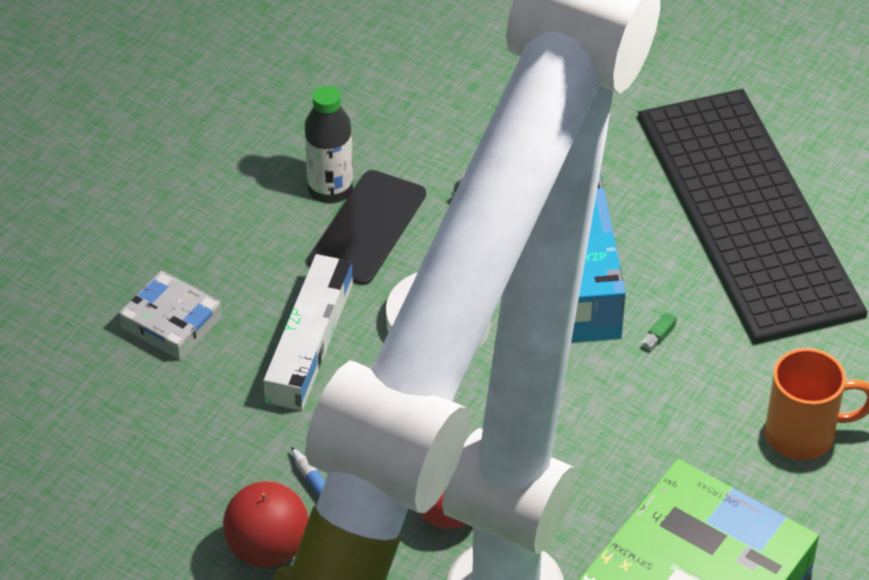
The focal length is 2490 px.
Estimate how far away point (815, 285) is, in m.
2.68
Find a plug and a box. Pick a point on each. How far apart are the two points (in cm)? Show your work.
Plug: at (660, 331), depth ≈ 263.5 cm
Box: at (170, 314), depth ≈ 263.3 cm
Gap in the image plane ≈ 51.9 cm
Depth gap = 263.5 - 263.3 = 0.2 cm
Distance = √(gap in the image plane² + depth gap²) = √(51.9² + 0.2²) = 51.9 cm
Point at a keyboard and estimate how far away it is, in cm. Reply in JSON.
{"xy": [751, 217], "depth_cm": 274.3}
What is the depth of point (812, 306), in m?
2.65
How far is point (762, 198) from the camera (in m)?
2.76
